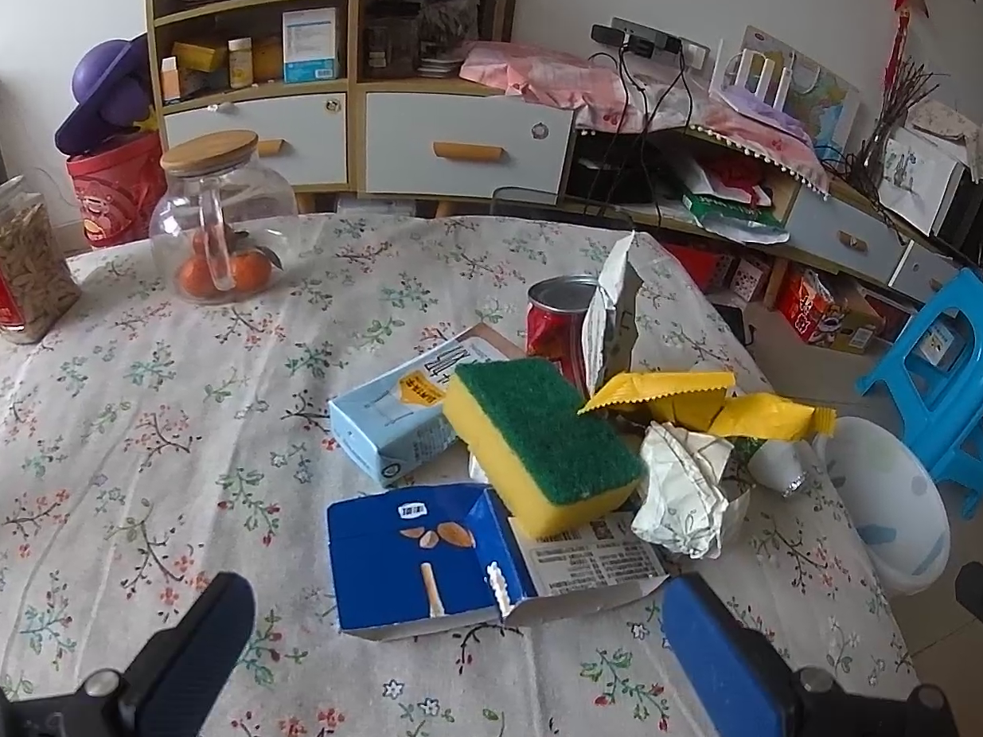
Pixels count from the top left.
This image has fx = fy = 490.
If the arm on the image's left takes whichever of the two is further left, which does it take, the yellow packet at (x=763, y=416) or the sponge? The sponge.
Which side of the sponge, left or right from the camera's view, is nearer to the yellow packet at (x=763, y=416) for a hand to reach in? Right.
